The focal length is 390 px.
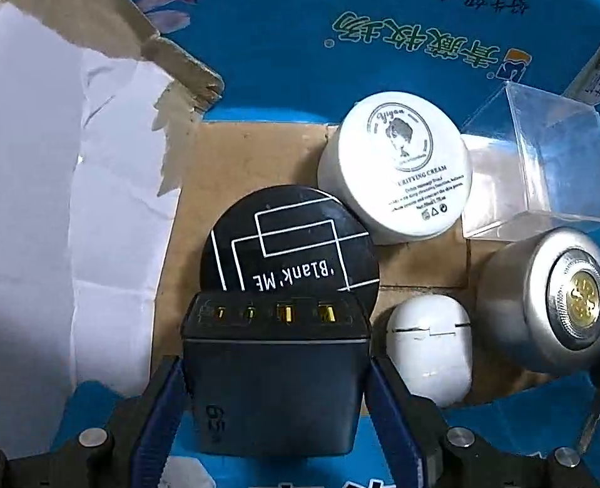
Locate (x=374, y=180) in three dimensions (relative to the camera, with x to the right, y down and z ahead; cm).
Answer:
(3.1, -2.6, 15.6)

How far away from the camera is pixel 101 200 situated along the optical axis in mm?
145

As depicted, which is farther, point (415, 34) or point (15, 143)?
point (415, 34)

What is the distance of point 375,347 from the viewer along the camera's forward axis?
0.184 m

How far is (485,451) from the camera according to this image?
0.067 m

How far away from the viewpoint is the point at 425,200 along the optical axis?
0.159m

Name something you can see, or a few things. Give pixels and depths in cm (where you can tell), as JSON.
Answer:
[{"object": "white earbud case", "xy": [428, 346], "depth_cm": 15.9}, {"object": "dark charger block", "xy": [274, 380], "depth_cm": 11.0}, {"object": "silver round tin", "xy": [550, 302], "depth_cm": 13.9}, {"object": "black round tin", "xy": [290, 242], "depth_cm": 15.2}, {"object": "white cream jar", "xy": [396, 164], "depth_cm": 15.8}, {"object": "clear plastic cube", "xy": [544, 161]}]

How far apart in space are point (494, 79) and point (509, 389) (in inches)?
6.74

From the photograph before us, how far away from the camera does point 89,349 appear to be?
5.53 inches

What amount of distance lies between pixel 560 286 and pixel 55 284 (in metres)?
0.210

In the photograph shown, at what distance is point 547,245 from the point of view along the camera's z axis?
146 millimetres

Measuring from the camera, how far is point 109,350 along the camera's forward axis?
0.149m

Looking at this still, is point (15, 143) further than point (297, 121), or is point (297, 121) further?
point (297, 121)

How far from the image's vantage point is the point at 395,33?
0.153 m

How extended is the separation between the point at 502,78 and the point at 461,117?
0.035m

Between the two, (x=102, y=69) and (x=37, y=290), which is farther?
(x=102, y=69)

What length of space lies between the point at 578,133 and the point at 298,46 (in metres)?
0.142

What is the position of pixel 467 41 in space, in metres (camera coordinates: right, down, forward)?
(0.082, -0.098, 0.154)
